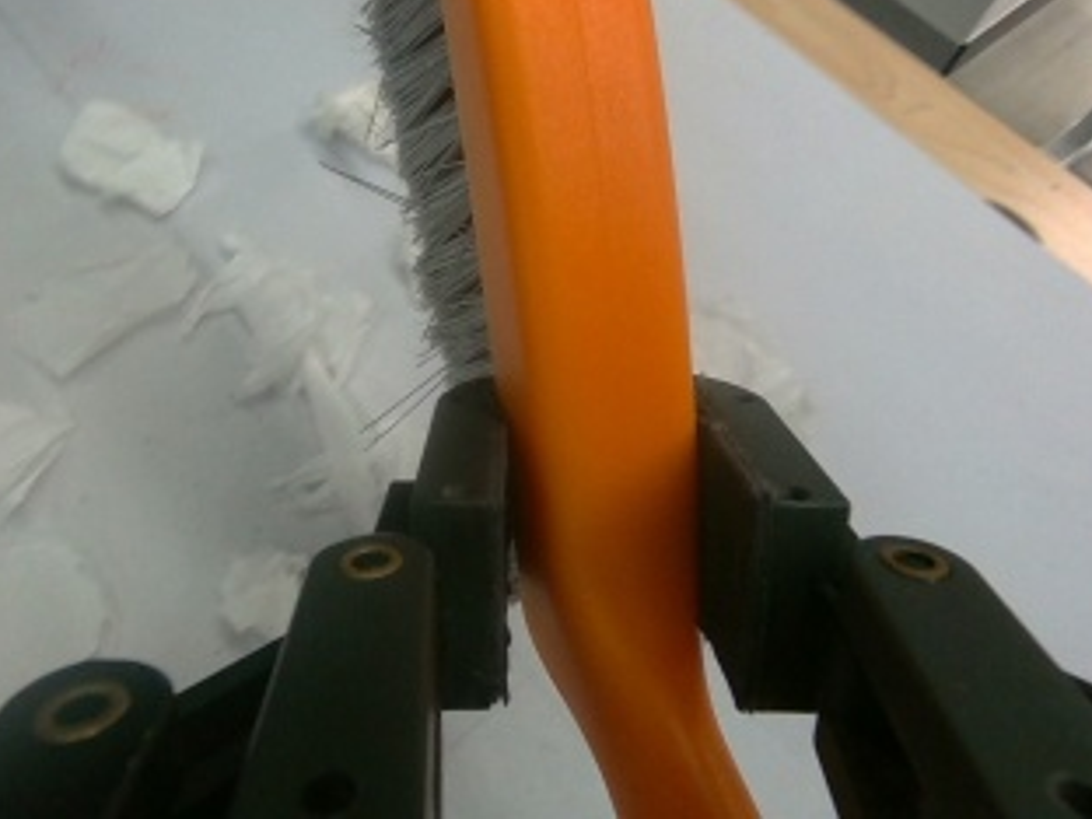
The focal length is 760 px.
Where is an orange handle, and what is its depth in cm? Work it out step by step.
Pixel: (593, 330)
Edge pixels: (508, 411), (692, 386)
Size in the image = √((692 - 508)² + (411 - 386)²) = 186 px
Physical size ≈ 2.2 cm
Depth = focal length × physical size / size in the image = 760 × 2.2 / 186 = 9.0 cm
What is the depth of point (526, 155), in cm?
8.2
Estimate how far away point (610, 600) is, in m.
0.09
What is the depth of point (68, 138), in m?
0.27
